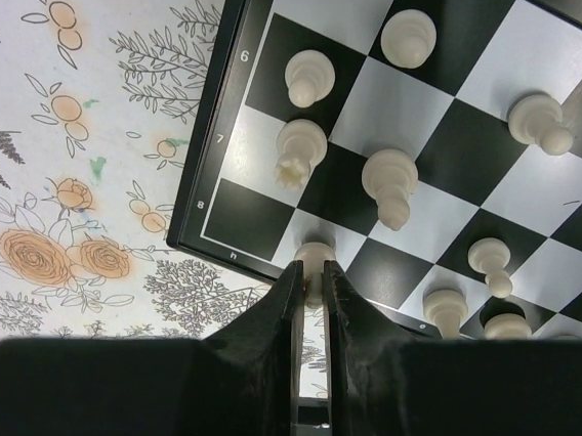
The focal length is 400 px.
To keep a tool well away from the white pawn at pixel (536, 117), on which side of the cream-white pawn at pixel (388, 171) should it wait, left or right in the image?
Answer: left
Which would a vertical shutter slit moving right-to-left across the frame expose last, the white pawn at pixel (536, 117) or the cream-white pawn at pixel (388, 171)?
Answer: the cream-white pawn
If I add a logo on one half, which half keeps it off the part of the board at pixel (521, 33), right or left?
Answer: left
Suppose a camera move to centre the board at pixel (521, 33) is too large. Which side of centre will the board at pixel (521, 33) end up on, left or right?
Answer: left
